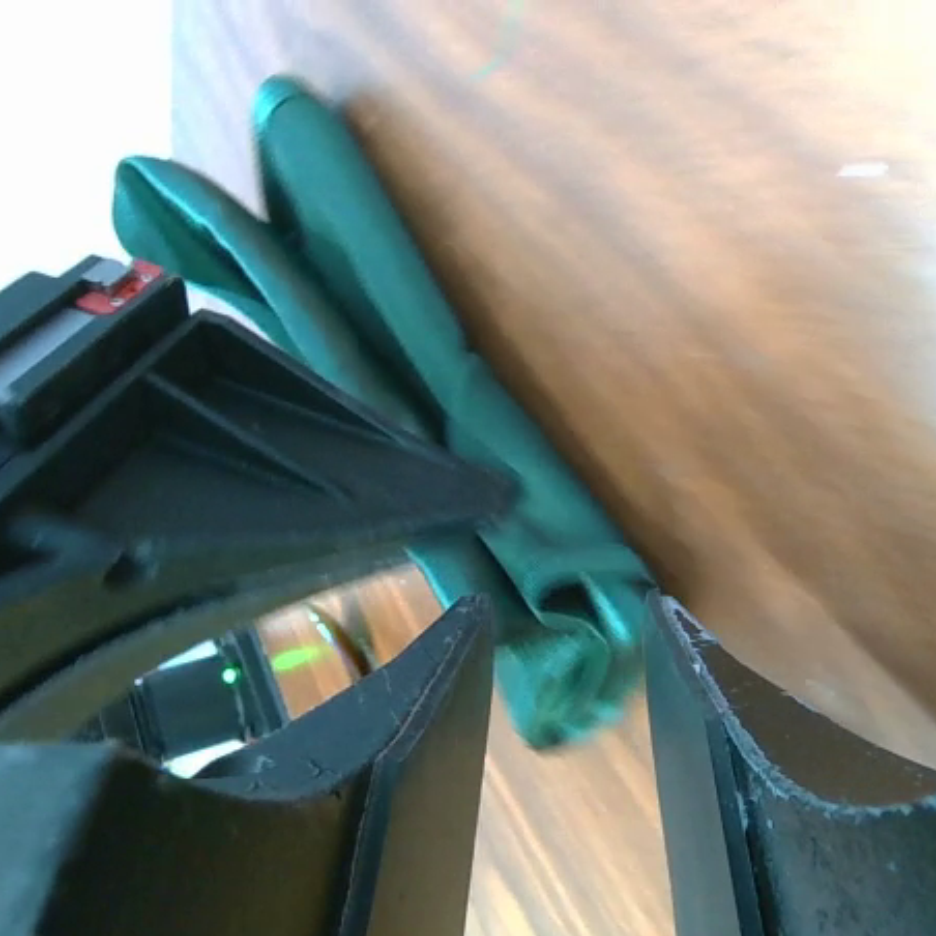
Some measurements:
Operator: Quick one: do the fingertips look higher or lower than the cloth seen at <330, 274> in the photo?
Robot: lower
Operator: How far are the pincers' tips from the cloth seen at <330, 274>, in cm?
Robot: 15.6
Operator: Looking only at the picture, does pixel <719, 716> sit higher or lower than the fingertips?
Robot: lower
